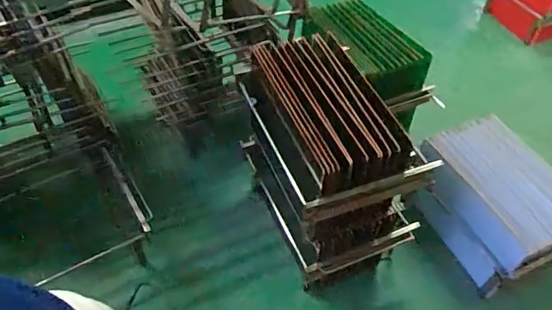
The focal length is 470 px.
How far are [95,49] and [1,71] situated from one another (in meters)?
0.469

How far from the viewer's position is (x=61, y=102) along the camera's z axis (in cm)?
156.7

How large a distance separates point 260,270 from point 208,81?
2.396ft

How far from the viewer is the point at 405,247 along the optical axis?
1.742 m

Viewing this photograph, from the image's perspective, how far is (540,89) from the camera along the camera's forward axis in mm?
2588

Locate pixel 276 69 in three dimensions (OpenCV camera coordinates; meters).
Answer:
(0.001, -0.281, 1.541)

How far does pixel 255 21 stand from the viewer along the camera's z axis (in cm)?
167.9

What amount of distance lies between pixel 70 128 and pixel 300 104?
0.797m

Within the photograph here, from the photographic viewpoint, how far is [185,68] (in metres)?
1.711

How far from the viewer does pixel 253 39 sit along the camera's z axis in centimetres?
172.2

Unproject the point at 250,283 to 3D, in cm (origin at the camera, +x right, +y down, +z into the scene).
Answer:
(-9.3, 46.5, 170.8)

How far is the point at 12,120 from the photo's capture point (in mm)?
1508

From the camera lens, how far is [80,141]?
166.1cm

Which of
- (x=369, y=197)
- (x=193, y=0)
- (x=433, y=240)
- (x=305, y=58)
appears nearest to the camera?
(x=369, y=197)

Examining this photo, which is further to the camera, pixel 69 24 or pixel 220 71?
pixel 220 71

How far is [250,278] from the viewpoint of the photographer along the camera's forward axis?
171.7 cm

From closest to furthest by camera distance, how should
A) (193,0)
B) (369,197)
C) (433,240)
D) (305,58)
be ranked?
(369,197) → (305,58) → (433,240) → (193,0)

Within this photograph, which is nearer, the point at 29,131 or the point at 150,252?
the point at 29,131

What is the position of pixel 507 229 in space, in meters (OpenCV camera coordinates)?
(0.772, 0.250, 1.569)

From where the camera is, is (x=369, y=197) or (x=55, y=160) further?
(x=55, y=160)

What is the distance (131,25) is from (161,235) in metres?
0.806

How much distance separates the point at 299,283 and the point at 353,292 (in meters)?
0.202

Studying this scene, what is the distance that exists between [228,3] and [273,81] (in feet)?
1.755
